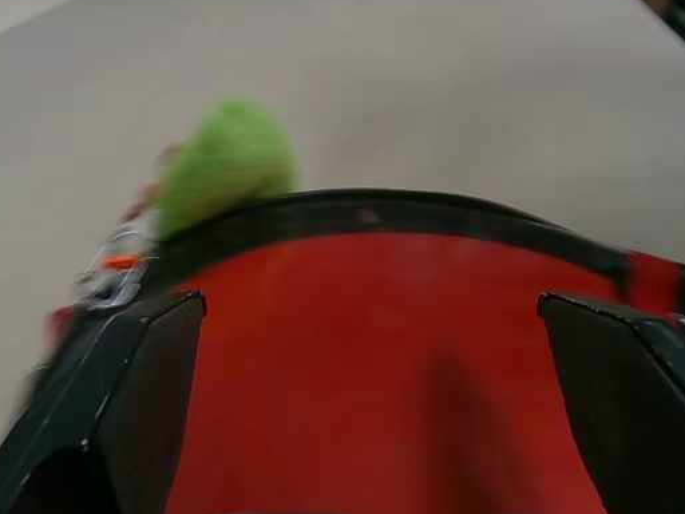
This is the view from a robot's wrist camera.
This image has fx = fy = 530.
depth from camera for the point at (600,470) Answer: The picture puts the point at (600,470) at a depth of 79mm.
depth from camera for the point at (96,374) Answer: The picture puts the point at (96,374) at a depth of 64mm.
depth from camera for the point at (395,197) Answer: The picture puts the point at (395,197) at a depth of 183mm.
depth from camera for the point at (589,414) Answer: The picture puts the point at (589,414) at a depth of 84mm.
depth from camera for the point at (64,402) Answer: The picture puts the point at (64,402) at a depth of 60mm.
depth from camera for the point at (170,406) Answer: The picture puts the point at (170,406) at a depth of 78mm.
